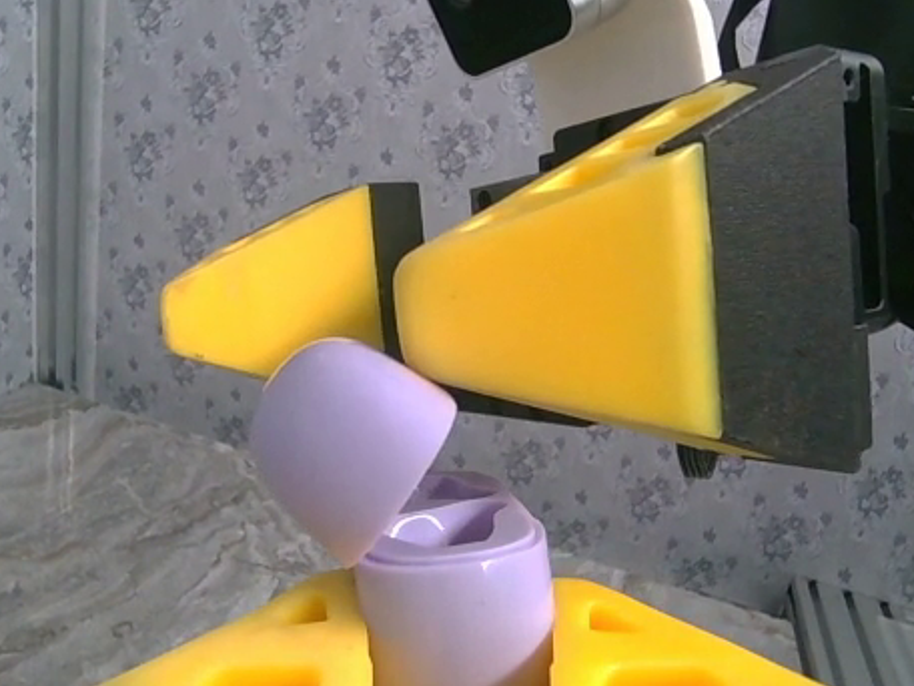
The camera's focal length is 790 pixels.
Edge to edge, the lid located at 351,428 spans 2 centimeters.
